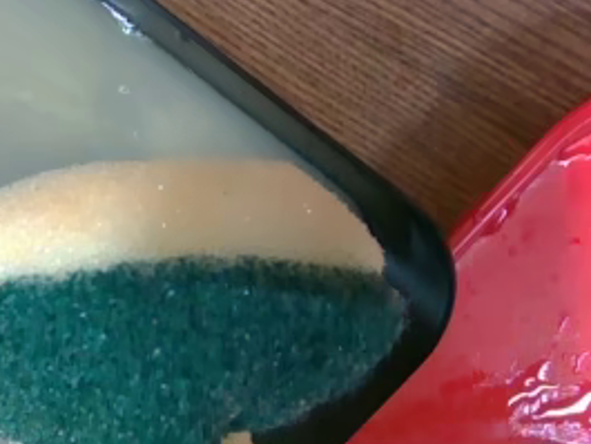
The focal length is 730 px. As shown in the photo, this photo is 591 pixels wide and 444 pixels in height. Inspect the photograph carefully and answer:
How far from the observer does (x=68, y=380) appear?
71 millimetres

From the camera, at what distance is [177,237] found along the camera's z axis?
0.075 meters

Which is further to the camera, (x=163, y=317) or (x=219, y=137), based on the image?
(x=219, y=137)

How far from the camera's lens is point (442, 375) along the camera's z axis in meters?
0.215

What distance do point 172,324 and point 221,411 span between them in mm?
11

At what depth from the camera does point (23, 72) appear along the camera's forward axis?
0.559 feet

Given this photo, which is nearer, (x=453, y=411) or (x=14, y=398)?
(x=14, y=398)

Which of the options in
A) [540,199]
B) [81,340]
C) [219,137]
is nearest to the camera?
[81,340]

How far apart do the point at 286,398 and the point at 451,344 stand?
139mm

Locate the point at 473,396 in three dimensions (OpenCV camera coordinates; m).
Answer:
(0.049, 0.049, 0.219)

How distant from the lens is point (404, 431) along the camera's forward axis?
0.717ft

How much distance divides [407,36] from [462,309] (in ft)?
0.246

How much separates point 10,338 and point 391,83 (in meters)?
0.140

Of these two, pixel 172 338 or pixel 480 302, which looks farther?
pixel 480 302

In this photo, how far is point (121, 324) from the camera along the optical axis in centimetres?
7.1

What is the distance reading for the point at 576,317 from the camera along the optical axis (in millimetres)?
217

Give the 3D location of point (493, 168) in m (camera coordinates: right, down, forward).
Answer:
(0.050, -0.014, 0.203)

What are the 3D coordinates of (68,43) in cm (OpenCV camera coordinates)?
(-5.6, -4.4, 17.1)

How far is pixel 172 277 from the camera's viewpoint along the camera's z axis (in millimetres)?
73

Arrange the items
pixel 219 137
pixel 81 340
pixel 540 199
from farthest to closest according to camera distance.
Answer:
pixel 540 199 > pixel 219 137 > pixel 81 340

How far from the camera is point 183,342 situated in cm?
7.3
